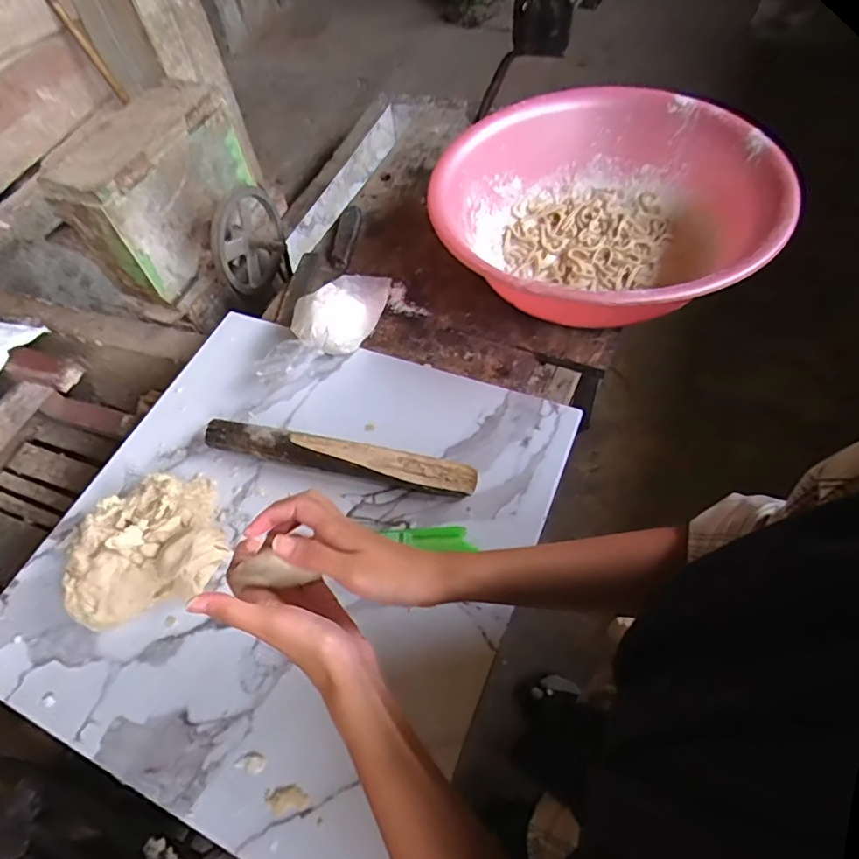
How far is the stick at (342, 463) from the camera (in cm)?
58.6
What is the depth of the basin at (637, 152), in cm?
69.6
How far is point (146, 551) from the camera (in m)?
0.513
